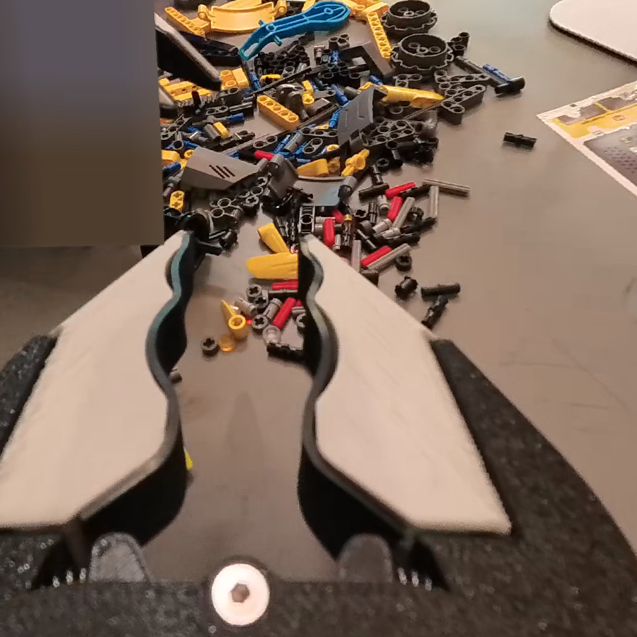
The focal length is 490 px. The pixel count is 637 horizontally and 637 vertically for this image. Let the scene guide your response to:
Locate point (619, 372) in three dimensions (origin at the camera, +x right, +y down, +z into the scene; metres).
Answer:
(0.110, 0.018, 0.201)

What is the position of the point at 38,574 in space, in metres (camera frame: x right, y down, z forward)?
(-0.033, 0.030, 0.055)

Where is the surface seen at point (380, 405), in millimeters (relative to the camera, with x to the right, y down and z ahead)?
(9, 14, 83)

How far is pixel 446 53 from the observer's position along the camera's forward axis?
0.32 m

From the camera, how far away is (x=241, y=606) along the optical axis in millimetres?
55

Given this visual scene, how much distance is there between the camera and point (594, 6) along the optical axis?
0.36 m

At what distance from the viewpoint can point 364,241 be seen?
0.24 meters

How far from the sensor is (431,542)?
67mm

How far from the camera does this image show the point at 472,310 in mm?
219

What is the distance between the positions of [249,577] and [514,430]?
4.6 centimetres

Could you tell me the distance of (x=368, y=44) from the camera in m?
0.32

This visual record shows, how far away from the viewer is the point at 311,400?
0.09 m

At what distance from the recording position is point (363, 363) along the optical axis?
9.1cm
